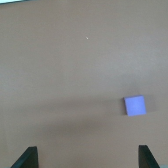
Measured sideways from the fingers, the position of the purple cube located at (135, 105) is 5.2 inches to the right.
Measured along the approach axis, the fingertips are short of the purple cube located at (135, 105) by 15.6 inches.
